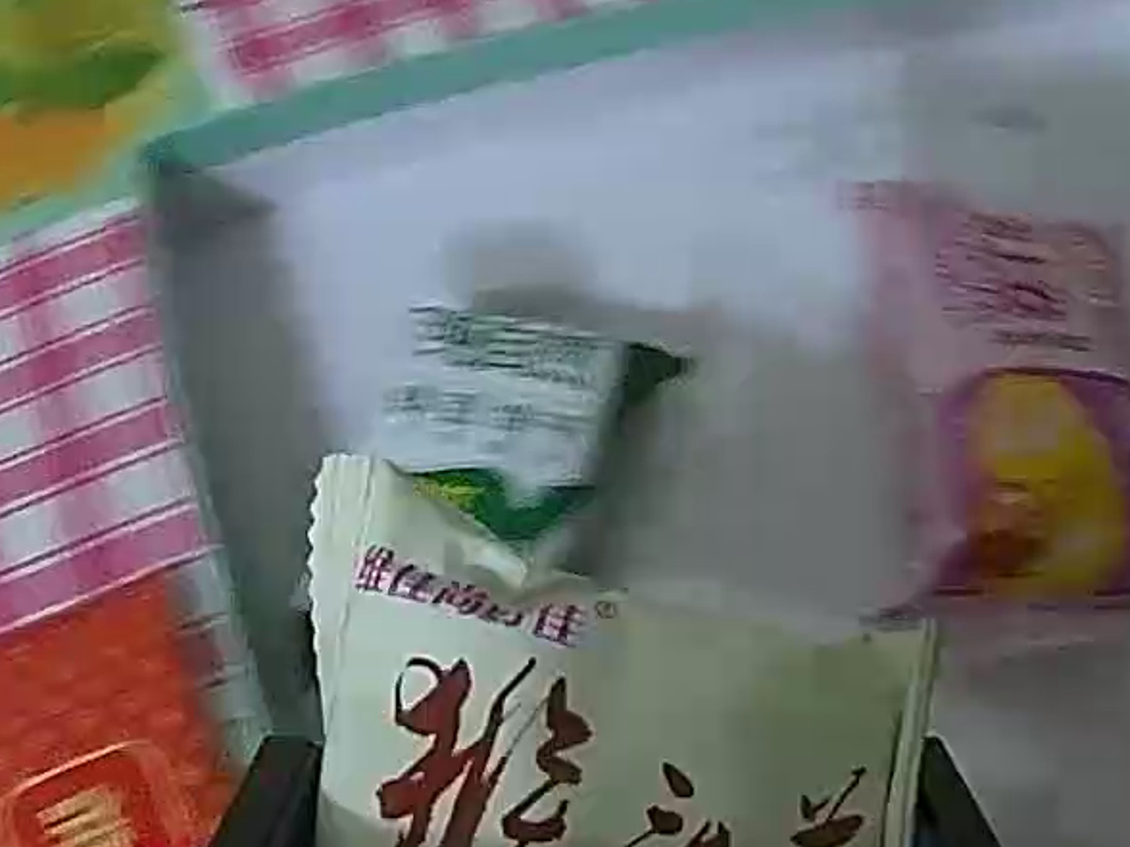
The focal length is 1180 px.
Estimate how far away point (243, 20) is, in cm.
29.3
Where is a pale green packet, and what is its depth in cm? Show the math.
Location: (506, 413)
Edge pixels: (386, 401), (610, 468)
Size in the image = sqrt((610 - 386)^2 + (468 - 401)^2) = 234 px
True size ≈ 4.1 cm
Depth = focal length * true size / size in the image = 1180 * 4.1 / 234 = 20.7 cm
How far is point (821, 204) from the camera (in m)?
0.27
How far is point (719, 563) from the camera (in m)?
0.22
